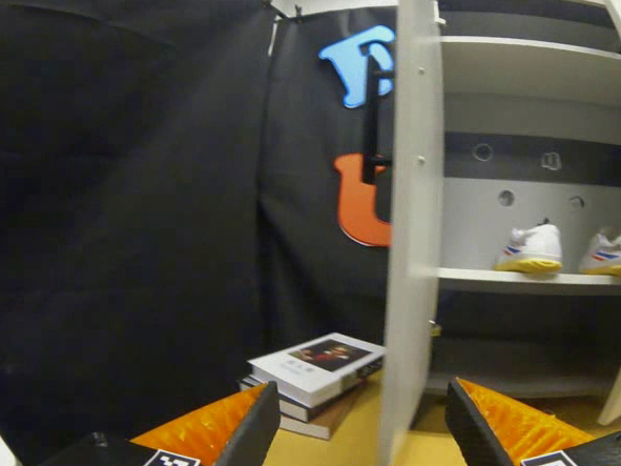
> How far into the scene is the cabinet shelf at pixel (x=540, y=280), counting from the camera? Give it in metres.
Close to 0.382 m.
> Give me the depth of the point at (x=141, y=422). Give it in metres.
The camera is 0.635 m from the point at (x=141, y=422).
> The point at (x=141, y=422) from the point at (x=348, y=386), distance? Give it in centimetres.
Looks like 55.1 cm.
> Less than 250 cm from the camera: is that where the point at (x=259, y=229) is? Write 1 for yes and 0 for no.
1
